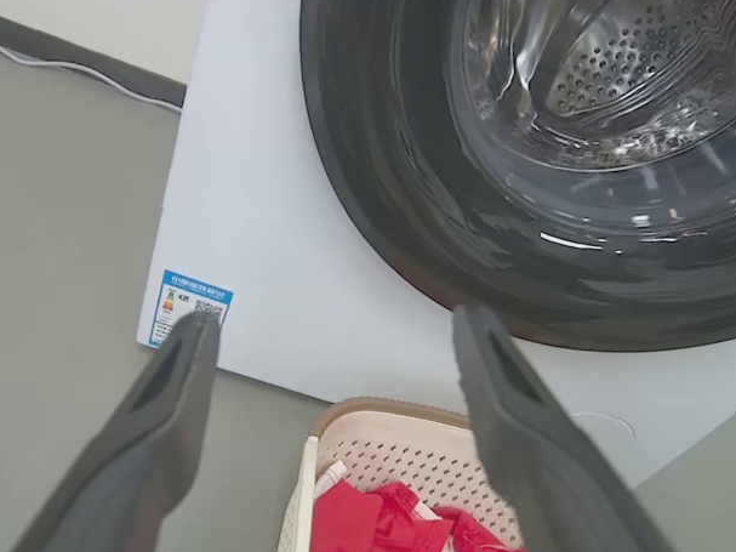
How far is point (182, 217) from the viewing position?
551mm

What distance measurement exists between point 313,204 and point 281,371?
0.740 ft

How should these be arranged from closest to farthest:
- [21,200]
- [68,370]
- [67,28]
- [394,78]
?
1. [394,78]
2. [68,370]
3. [21,200]
4. [67,28]

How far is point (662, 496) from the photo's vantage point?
0.847 metres

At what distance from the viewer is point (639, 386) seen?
652 millimetres

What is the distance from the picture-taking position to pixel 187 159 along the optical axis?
20.12 inches

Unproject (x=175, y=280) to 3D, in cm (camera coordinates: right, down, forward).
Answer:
(-19.7, 0.5, 59.6)

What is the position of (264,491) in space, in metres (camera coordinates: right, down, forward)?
(-0.109, 0.228, 0.617)

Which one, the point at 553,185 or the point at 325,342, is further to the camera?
the point at 325,342

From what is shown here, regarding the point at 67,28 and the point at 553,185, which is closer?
the point at 553,185

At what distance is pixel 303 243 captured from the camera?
56.8 cm

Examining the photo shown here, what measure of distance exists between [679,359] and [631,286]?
0.139 m

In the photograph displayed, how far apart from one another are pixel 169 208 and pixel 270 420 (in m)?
0.280

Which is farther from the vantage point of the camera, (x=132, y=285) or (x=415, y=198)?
(x=132, y=285)

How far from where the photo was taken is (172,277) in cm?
59.4

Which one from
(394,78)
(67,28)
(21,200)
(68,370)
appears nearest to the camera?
(394,78)

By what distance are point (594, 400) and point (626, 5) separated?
41.6cm

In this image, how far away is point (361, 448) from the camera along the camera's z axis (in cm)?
58.9

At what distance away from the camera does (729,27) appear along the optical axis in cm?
44.0

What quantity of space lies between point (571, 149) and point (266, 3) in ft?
0.901

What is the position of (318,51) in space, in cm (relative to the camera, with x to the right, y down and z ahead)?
(-3.7, -16.5, 43.5)

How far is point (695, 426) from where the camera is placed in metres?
0.680

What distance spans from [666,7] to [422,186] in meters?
0.221
